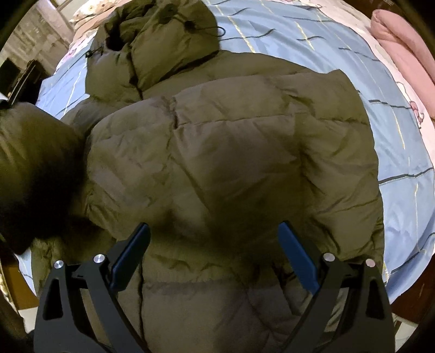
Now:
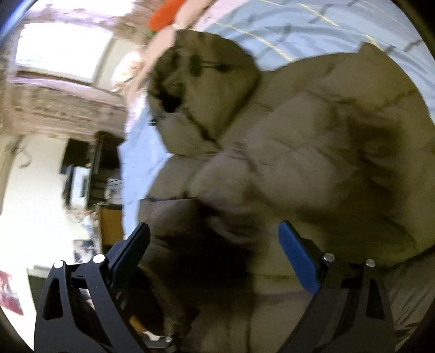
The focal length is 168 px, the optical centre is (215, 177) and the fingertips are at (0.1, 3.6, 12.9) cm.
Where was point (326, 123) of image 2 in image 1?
[275, 107]
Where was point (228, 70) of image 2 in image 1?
[192, 31]
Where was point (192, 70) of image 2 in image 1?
[159, 17]
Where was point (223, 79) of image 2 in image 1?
[183, 36]
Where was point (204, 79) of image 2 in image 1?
[165, 28]
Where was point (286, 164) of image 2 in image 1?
[216, 130]
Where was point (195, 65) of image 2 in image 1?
[165, 14]
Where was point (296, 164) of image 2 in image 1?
[228, 133]
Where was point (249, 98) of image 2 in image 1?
[196, 66]
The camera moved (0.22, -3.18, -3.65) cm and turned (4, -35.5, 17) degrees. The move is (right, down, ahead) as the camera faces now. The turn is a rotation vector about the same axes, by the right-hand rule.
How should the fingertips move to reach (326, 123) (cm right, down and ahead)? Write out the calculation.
Match in image 1: (275, 107)
Lens distortion: significant, but it mostly cancels in the depth
With the camera's turn undone = (275, 107) rotated by (-4, 35.5, -17) degrees = (402, 46)
Parallax in y = 46 - 123 = -77 px
Pixels from centre = 46 - 177 = -131 px
Depth = (focal length * move down - pixels from centre * move ahead) / parallax = (168 * (-3.18) - (-131) * (-3.65)) / (-77) = (-534.24 - 478.15) / (-77) = -1012.39 / (-77) = 13.1 cm
Right of the camera ≈ 10.8 cm
Down from the camera ≈ -5.3 cm
From the fingertips = (right, down, depth) - fingertips = (10.8, -5.3, 13.1) - (0.1, 3.6, 12.9) = (10.7, -8.9, 0.2) cm
Between the fingers? no
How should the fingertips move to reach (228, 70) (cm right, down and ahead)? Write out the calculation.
Match in image 1: (192, 31)
Lens distortion: too large to triangulate
Depth ≈ 24.2 cm
Right of the camera ≈ 2.3 cm
Down from the camera ≈ -18.2 cm
From the fingertips = (right, down, depth) - fingertips = (2.3, -18.2, 24.2) - (0.1, 3.6, 12.9) = (2.2, -21.8, 11.3) cm
Between the fingers? no
